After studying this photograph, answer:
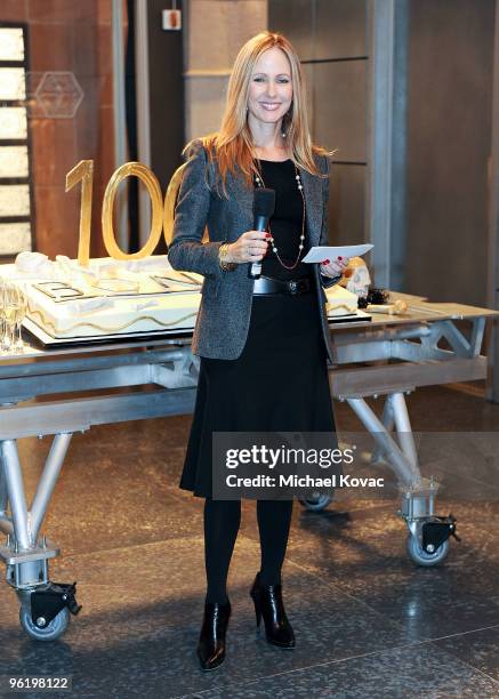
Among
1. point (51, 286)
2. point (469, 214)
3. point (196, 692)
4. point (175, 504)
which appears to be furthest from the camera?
point (469, 214)

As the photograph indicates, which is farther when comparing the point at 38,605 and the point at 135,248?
the point at 135,248

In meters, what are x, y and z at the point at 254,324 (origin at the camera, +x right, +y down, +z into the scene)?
(0.01, -0.06, 3.11)

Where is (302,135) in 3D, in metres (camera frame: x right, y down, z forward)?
(0.14, -0.57, 3.19)

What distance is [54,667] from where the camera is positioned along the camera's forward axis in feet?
10.6

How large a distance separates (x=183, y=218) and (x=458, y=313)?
1.28 meters

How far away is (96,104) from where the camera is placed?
7.03 meters

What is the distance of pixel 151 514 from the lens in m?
4.56

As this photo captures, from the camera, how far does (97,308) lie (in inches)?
136

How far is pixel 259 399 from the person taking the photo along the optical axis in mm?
3168

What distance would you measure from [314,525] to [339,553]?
0.31 meters

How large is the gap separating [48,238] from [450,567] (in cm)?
383

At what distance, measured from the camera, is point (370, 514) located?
456 cm

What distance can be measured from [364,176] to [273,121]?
12.9 feet

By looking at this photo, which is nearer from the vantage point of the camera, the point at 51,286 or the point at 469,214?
the point at 51,286

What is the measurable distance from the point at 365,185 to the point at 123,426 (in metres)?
2.12

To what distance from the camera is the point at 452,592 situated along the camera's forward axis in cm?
376

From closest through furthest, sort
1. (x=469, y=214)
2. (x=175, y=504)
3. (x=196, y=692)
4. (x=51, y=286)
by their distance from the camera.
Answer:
(x=196, y=692) → (x=51, y=286) → (x=175, y=504) → (x=469, y=214)

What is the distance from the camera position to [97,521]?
448 cm

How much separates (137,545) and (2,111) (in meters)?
3.43

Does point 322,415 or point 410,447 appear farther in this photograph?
point 410,447

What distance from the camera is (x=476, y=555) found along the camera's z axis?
13.4ft

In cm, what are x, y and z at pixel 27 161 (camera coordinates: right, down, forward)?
(-128, -109, 687)
